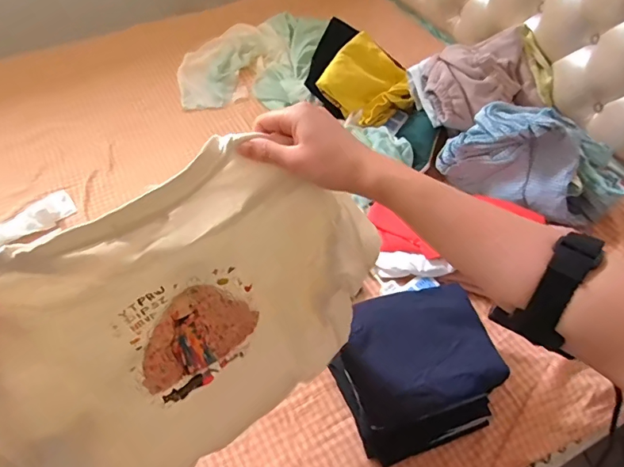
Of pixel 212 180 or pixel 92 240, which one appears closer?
pixel 92 240

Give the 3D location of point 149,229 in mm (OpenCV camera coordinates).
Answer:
(-130, -3, 369)

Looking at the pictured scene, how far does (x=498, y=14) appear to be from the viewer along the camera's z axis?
4.247 ft

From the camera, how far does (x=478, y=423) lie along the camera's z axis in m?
0.815

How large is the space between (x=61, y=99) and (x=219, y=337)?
4.238 feet

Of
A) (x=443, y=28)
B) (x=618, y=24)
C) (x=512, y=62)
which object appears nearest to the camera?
(x=618, y=24)

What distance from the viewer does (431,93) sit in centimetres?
117.3

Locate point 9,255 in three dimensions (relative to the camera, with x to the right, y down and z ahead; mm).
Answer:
(-197, 14, 301)

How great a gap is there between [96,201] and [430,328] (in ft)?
2.965

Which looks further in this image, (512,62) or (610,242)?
(512,62)

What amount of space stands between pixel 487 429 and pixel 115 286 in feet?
2.392

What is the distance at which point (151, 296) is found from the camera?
0.406 m

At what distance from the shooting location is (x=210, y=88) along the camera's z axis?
1464 mm

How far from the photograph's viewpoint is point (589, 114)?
1.175 m

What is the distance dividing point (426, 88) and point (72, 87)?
1.122 meters

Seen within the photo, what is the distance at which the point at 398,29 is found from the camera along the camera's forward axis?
1.573 metres

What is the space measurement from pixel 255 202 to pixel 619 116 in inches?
43.28

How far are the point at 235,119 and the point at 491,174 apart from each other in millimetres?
741

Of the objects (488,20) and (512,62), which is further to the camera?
(488,20)

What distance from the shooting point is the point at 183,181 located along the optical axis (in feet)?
1.225

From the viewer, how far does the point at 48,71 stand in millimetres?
1547

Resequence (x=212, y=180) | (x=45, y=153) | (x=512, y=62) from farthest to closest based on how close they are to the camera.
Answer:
(x=45, y=153), (x=512, y=62), (x=212, y=180)

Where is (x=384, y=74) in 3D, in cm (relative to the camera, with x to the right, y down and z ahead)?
(20.5, -44.7, 129.3)
